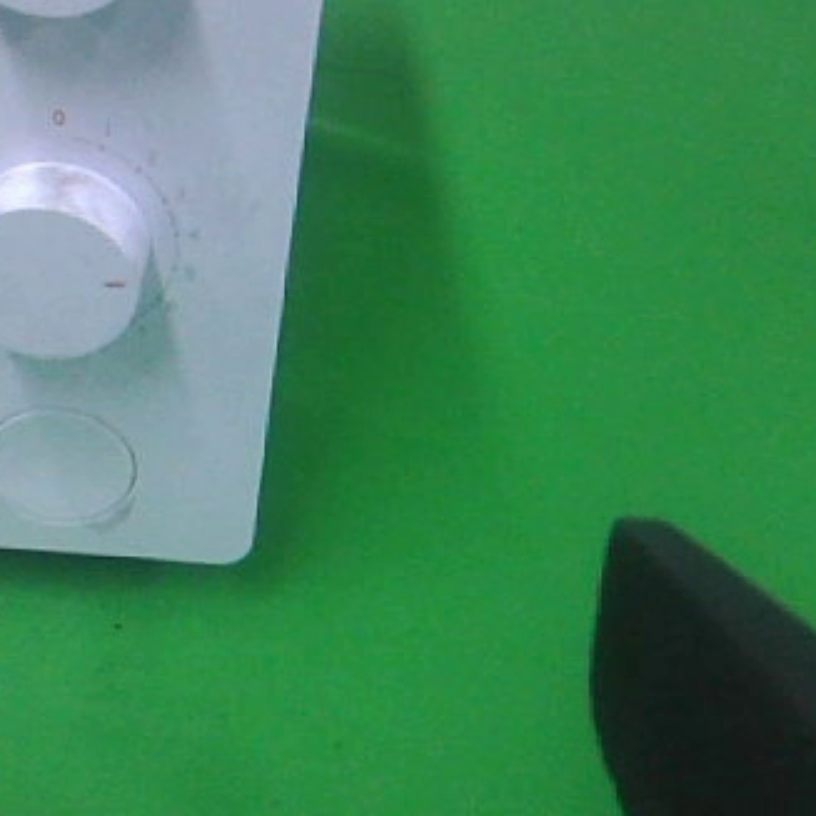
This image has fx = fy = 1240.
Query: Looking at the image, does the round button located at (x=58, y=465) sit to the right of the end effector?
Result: No.
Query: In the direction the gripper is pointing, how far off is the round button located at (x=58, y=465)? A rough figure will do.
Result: In the gripper's forward direction, the gap from the tips to the round button located at (x=58, y=465) measures 15 centimeters.
